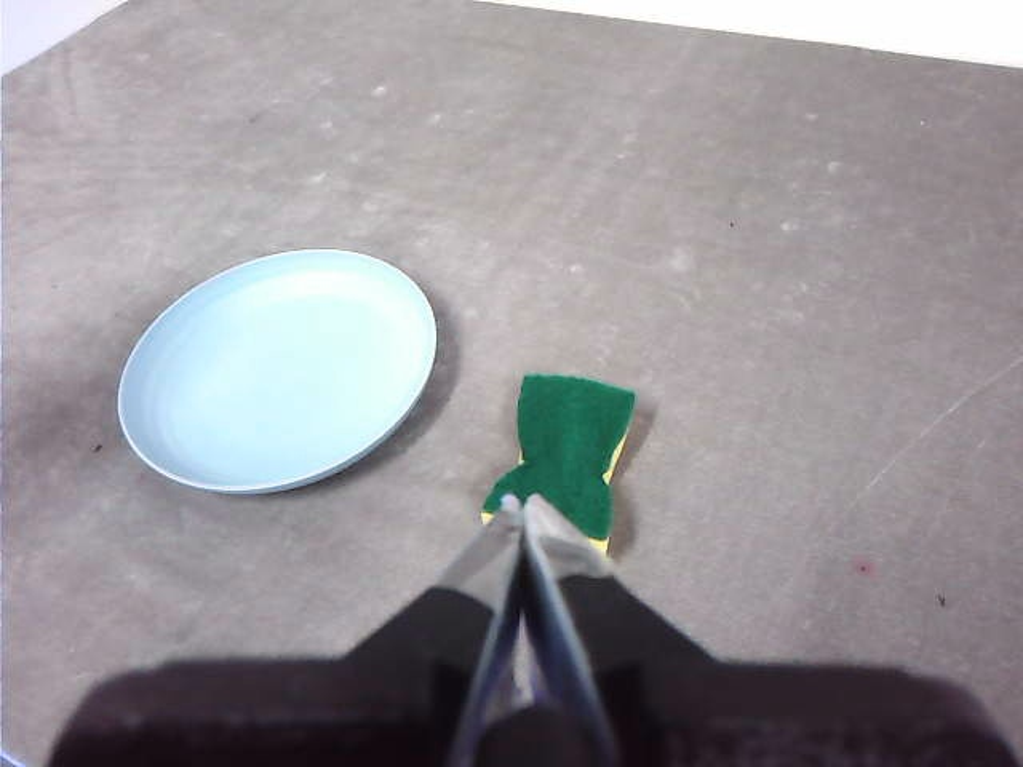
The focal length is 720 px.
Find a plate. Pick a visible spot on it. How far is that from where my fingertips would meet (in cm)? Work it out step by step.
Where the fingertips would meet: pixel (523, 520), depth ~ 13.4 cm
Plate: pixel (280, 366), depth ~ 48.4 cm
Forward = object depth - fingertip depth = 48.4 - 13.4 = 35.0 cm
Right of the fingertips ~ -16.3 cm
Down from the fingertips ~ -3.6 cm
Total distance = sqrt(forward**2 + right**2 + down**2) = sqrt(35.0**2 + (-16.3)**2 + (-3.6)**2) = 38.8 cm
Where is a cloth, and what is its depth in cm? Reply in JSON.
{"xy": [571, 454], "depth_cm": 38.9}
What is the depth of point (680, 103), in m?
0.652
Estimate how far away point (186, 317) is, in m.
0.509
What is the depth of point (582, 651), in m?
0.081
